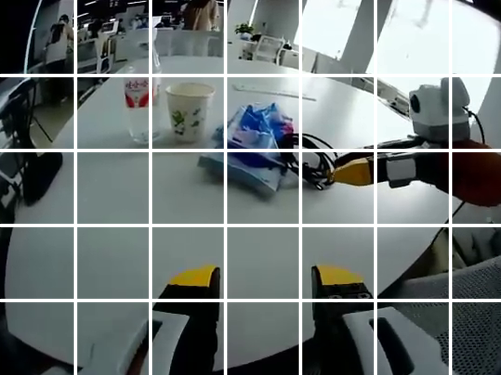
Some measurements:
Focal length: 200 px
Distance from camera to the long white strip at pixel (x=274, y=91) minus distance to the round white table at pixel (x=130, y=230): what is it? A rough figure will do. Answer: Depth difference is 40 centimeters.
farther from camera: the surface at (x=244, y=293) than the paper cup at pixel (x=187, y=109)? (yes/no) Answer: No.
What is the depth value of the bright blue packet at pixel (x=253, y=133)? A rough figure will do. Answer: Estimated at 26 centimeters.
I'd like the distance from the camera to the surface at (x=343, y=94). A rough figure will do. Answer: Roughly 83 centimeters.
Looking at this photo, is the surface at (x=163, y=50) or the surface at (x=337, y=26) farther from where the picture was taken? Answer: The surface at (x=337, y=26), it's more distant.
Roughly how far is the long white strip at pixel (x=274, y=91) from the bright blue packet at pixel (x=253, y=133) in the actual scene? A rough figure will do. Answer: I'd say 39 centimeters.
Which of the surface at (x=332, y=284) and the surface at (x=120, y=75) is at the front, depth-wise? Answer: The surface at (x=332, y=284).
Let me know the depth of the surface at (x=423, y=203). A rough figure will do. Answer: It's 31 centimeters away.
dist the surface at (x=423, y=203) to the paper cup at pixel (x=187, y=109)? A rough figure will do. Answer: They're about 50 centimeters apart.
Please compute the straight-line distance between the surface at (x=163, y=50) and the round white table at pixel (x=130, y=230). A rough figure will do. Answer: 109 centimeters or so.
